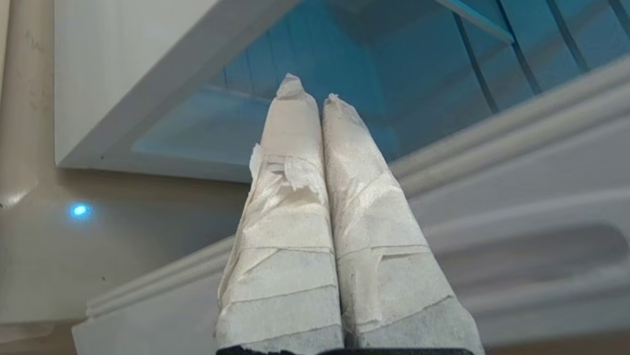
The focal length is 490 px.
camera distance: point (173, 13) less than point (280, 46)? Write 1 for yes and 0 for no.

1

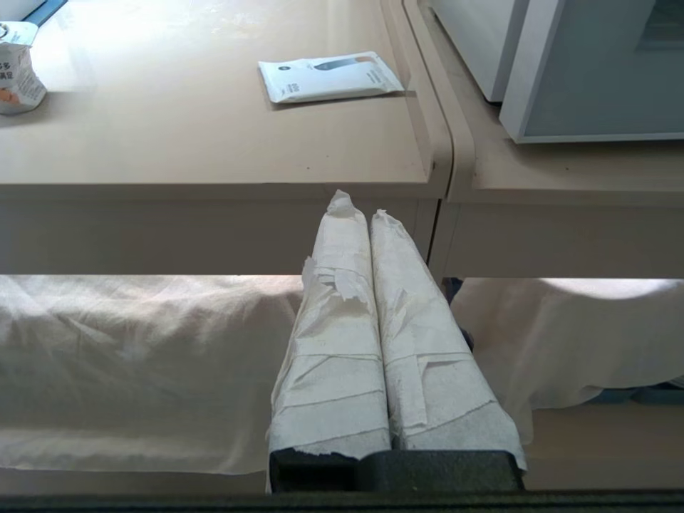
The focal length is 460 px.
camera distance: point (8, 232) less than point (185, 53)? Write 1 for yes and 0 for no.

1

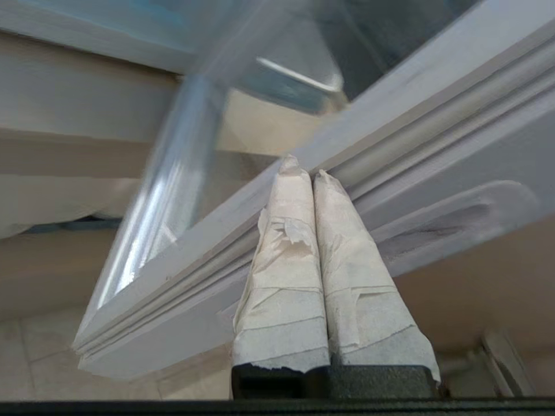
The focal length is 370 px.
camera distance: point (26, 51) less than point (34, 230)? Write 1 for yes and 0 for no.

1

